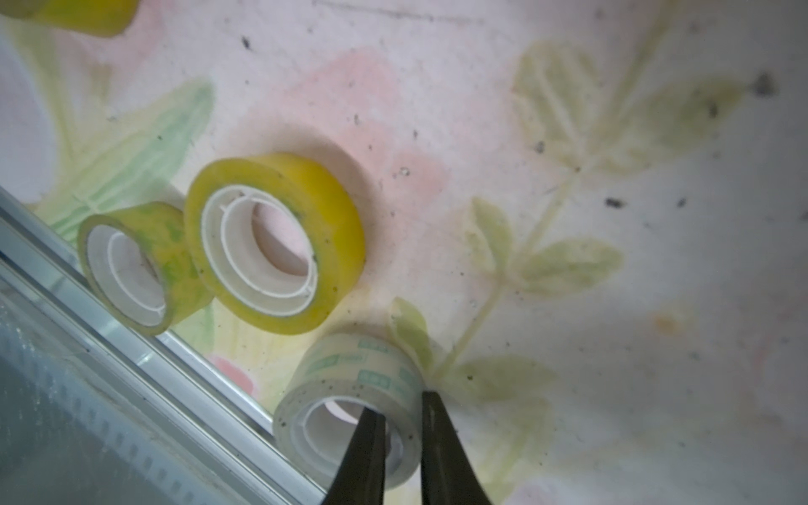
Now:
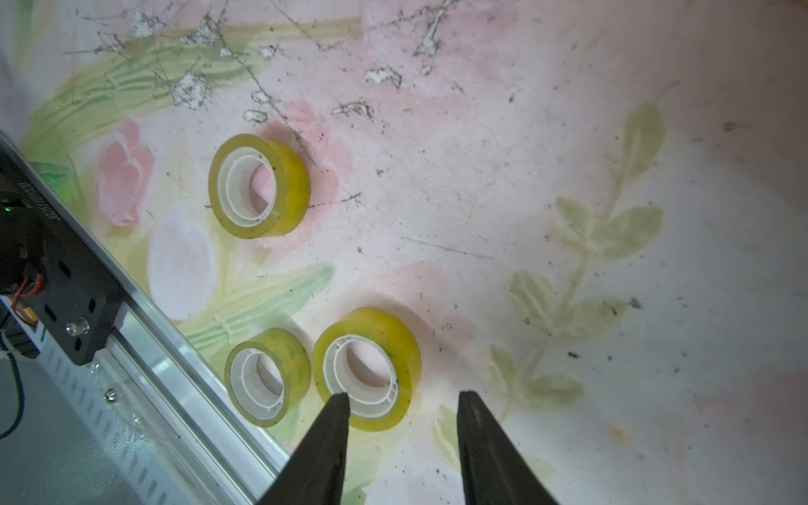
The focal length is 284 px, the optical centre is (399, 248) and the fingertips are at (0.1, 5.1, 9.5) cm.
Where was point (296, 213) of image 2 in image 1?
out of view
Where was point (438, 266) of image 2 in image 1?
[382, 56]
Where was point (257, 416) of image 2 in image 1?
[142, 322]
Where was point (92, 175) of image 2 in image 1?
out of view
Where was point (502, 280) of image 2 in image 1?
[500, 70]
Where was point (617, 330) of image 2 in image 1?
[709, 146]
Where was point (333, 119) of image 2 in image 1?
out of view
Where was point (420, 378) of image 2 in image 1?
[365, 261]
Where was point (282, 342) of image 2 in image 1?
[157, 219]
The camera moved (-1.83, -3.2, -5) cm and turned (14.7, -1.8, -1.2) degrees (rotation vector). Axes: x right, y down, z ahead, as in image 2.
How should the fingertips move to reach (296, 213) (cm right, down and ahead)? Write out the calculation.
Match in image 1: out of view, so can't triangulate
Estimated depth ≈ 14.0 cm
Right of the camera = (x - centre x) × depth / focal length = (296 - 399) × 14.0 / 284 = -5.1 cm
Down from the camera = (y - centre y) × depth / focal length = (213 - 248) × 14.0 / 284 = -1.7 cm
From the fingertips = (right, down, depth) - fingertips = (-5.1, -1.7, 14.0) - (0.1, 5.1, 9.5) = (-5.2, -6.8, 4.5) cm
Would the fingertips close on that exact spot? no
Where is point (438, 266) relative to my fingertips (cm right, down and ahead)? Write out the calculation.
Match in image 1: (382, 56)
Lens distortion: small
Corrected for the turn = (382, 56) rotated by (-14.7, 1.8, 1.2) degrees = (395, 148)
Parallax in y = 148 - 266 = -118 px
Pixels from centre = 148 - 248 = -100 px
Depth = (focal length × move down - pixels from centre × move ahead) / parallax = (284 × (-3.2) - (-100) × (-5)) / (-118) = (-908.8 - 500) / (-118) = -1408.8 / (-118) = 11.9 cm
Right of the camera = (x - centre x) × depth / focal length = (438 - 399) × 11.9 / 284 = 1.6 cm
Down from the camera = (y - centre y) × depth / focal length = (266 - 248) × 11.9 / 284 = 0.8 cm
From the fingertips = (right, down, depth) - fingertips = (1.6, 0.8, 11.9) - (0.1, 5.1, 9.5) = (1.5, -4.3, 2.4) cm
Would the fingertips close on that exact spot? no
